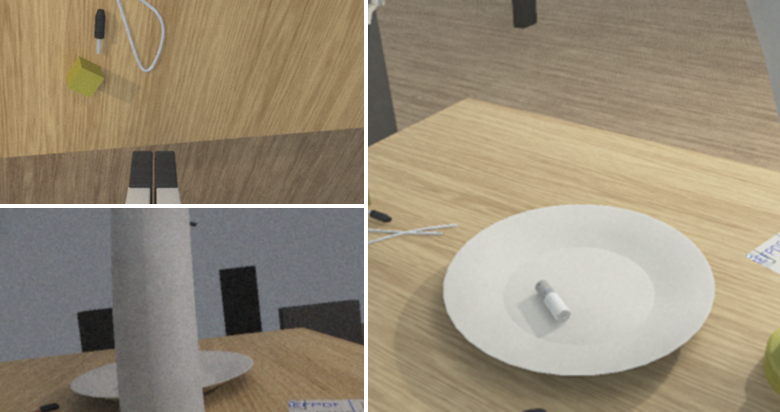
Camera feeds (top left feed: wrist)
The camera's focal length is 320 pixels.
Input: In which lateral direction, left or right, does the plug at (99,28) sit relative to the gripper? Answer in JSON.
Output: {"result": "left"}
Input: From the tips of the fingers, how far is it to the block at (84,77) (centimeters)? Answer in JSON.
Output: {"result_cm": 18.8}
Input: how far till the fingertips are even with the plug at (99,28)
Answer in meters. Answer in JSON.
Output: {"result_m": 0.189}
